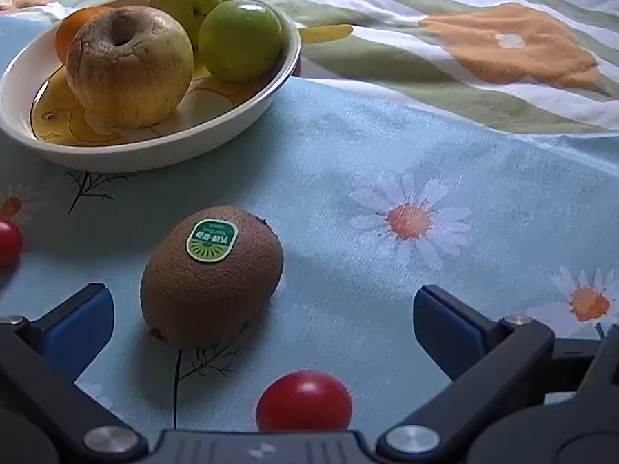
(1) When the kiwi is moved to the wrinkled apple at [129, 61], is the motion up or down in the image?
Solution: up
(2) Hey, quick question: would the kiwi be too wide for the gripper if the fingers open to 1.9in? Answer yes or no.
Solution: yes
